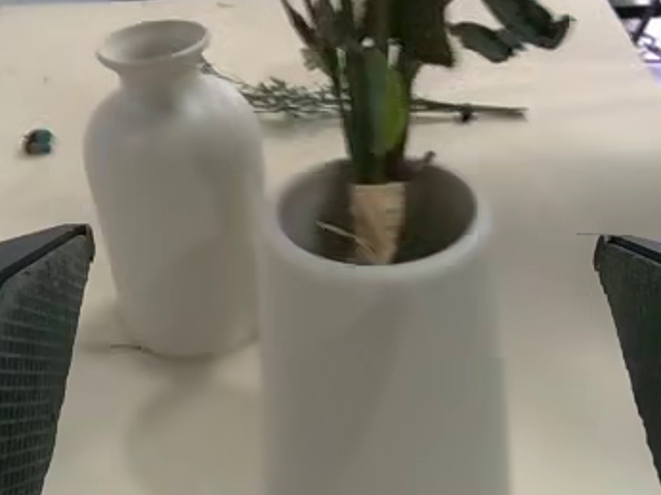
Operator: Is the surface at 128,488 less than 60 centimeters from the camera? Return a boolean.
Robot: True
Operator: What's the depth to the surface at 321,21? Answer in cm.
Robot: 17.3 centimeters
Operator: I'd like to know the distance between the surface at 321,21 and the surface at 128,488. Answer in cm.
Robot: 19.4 centimeters
Operator: What's the range from the camera to the surface at 413,377? Answer in cm.
Robot: 17.6 centimeters
Operator: How far is the surface at 629,293 from where the picture was taken? Answer in cm.
Robot: 9.5 centimeters
Operator: How far into the scene is the surface at 457,469, counting from the camera? Answer in cm.
Robot: 19.3 centimeters
Operator: Can you estimate how far the surface at 413,377 is from the surface at 29,127? Answer in cm.
Robot: 45.0 centimeters
